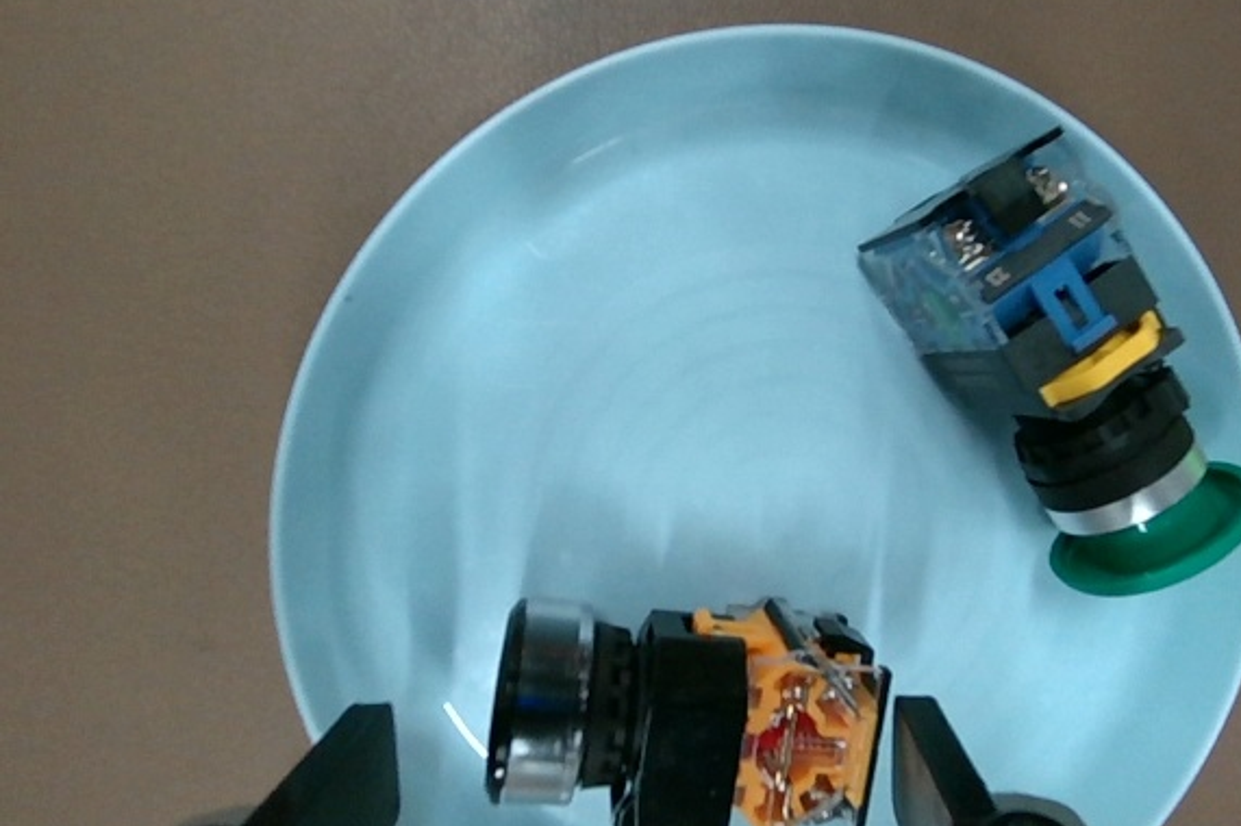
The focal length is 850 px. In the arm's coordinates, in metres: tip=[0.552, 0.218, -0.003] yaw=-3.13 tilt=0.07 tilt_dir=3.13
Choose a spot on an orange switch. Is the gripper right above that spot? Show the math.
Orange switch: pixel (718, 740)
Where the gripper would land: (649, 719)
Error right in the image: about 0.011 m
Error up in the image: about 0.010 m (measured parallel to the ground, though from here the point appears below the landing spot)
Image right, in the arm's axes = (cos(yaw), sin(yaw)) = (cos(-3.13), sin(-3.13)) = (-1.000, -0.012)
Image up, in the arm's axes = (-sin(yaw), cos(yaw)) = (0.012, -1.000)
Move = error right * image right + error up * image up = 0.011 * (-1.000, -0.012) + 0.010 * (0.012, -1.000) = (-0.011, -0.010) m
New position = tip + move = (0.552, 0.218) + (-0.011, -0.010) = (0.541, 0.208) m
Distance to move = sqrt((-0.011)^2 + (-0.010)^2) = 0.015 m
Lined up (within 0.02 m)? 0.015 < 0.02, so yes
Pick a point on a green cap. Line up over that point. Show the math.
Green cap: pixel (1157, 537)
Where the gripper would land: (649, 719)
Error right in the image: about 0.090 m
Error up in the image: about 0.038 m
Image right, in the arm's axes = (cos(yaw), sin(yaw)) = (cos(-3.13), sin(-3.13)) = (-1.000, -0.012)
Image up, in the arm's axes = (-sin(yaw), cos(yaw)) = (0.012, -1.000)
Move = error right * image right + error up * image up = 0.090 * (-1.000, -0.012) + 0.038 * (0.012, -1.000) = (-0.090, -0.039) m
New position = tip + move = (0.552, 0.218) + (-0.090, -0.039) = (0.462, 0.179) m
Distance to move = sqrt((-0.090)^2 + (-0.039)^2) = 0.098 m
Lined up already (within 0.02 m)? 0.098 >= 0.02, so no
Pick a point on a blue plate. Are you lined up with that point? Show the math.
Blue plate: pixel (650, 348)
Where the gripper would land: (649, 719)
Error right in the image: about 0.002 m
Error up in the image: about 0.072 m
Image right, in the arm's axes = (cos(yaw), sin(yaw)) = (cos(-3.13), sin(-3.13)) = (-1.000, -0.012)
Image up, in the arm's axes = (-sin(yaw), cos(yaw)) = (0.012, -1.000)
Move = error right * image right + error up * image up = 0.002 * (-1.000, -0.012) + 0.072 * (0.012, -1.000) = (-0.001, -0.072) m
New position = tip + move = (0.552, 0.218) + (-0.001, -0.072) = (0.551, 0.146) m
Distance to move = sqrt((-0.001)^2 + (-0.072)^2) = 0.072 m
Lined up (within 0.02 m)? 0.072 >= 0.02, so no
